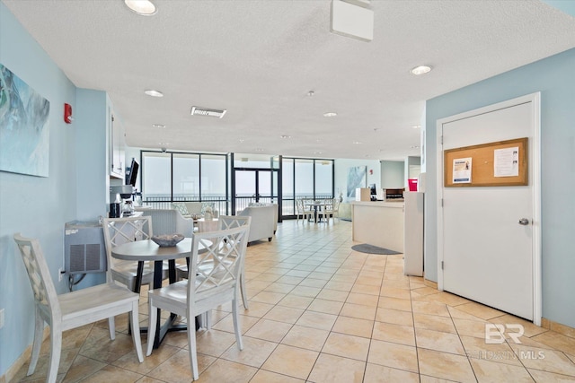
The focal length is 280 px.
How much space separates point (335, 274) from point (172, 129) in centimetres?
396

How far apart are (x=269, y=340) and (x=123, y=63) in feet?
9.06

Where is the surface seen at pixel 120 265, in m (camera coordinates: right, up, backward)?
(-1.60, -0.71, -2.72)

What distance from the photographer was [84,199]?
10.7 feet

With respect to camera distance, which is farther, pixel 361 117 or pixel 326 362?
pixel 361 117

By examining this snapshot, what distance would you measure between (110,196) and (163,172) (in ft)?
18.7

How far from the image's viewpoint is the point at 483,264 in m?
2.97

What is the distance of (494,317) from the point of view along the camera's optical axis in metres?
2.73

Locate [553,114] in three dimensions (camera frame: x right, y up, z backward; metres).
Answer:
(2.31, 0.67, -2.45)

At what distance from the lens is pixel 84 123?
10.7 ft

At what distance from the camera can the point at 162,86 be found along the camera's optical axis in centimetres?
319

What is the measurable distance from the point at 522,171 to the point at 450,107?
1100 mm

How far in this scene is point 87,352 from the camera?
6.92ft

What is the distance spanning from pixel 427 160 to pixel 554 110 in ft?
4.35

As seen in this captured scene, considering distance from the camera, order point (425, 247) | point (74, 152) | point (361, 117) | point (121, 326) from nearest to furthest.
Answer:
1. point (121, 326)
2. point (74, 152)
3. point (425, 247)
4. point (361, 117)

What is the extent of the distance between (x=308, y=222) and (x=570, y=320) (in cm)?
789

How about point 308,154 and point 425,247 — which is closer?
point 425,247

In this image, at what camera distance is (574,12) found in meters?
1.88

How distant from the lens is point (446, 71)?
2752 millimetres

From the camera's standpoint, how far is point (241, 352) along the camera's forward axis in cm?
212

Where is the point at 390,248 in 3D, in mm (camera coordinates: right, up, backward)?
(2041, -1141, -5613)

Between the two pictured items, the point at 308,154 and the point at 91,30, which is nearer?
the point at 91,30

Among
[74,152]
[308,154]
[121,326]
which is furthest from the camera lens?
[308,154]
